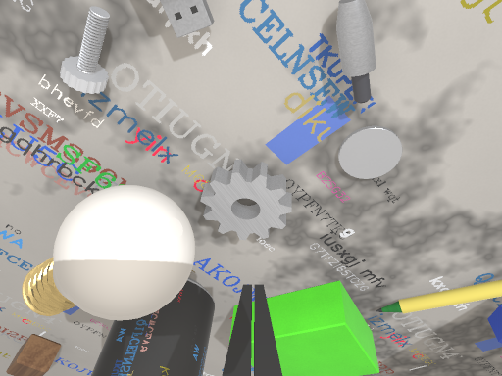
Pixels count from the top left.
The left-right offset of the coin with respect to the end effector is 4.5 centimetres to the right.
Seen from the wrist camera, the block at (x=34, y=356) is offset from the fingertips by 15.8 centimetres to the left.
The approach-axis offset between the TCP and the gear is 3.7 centimetres.
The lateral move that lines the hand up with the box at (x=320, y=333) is 3.4 centimetres to the right.
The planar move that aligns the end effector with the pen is 10.1 centimetres to the right and 4.9 centimetres down.
